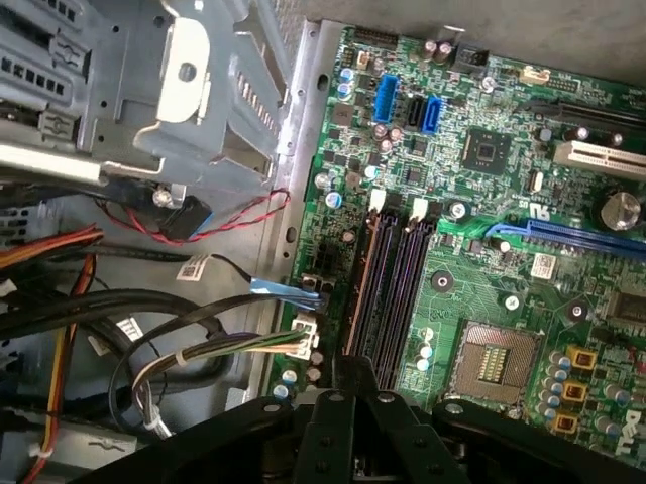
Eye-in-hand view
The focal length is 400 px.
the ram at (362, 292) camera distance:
20.5 centimetres
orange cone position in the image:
can't see any orange cone
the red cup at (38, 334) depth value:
not in frame
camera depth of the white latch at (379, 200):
19.2 centimetres
